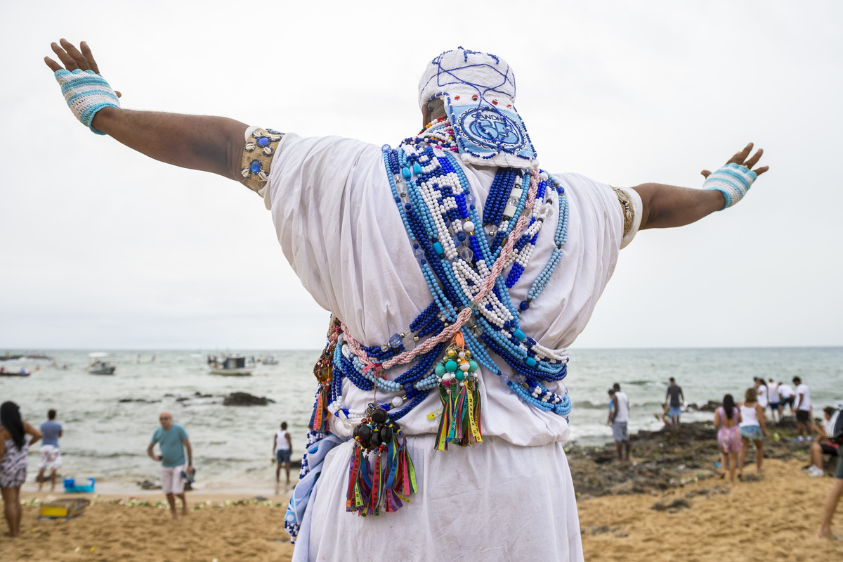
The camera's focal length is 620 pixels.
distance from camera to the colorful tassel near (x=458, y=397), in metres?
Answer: About 1.136 metres
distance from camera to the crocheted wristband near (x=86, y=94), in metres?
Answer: About 1.317 metres
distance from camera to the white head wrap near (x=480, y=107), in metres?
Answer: About 1.356 metres
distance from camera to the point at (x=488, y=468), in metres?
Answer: About 1.171 metres
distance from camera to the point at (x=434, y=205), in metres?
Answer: About 1.198 metres
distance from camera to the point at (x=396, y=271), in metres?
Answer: About 1.184 metres
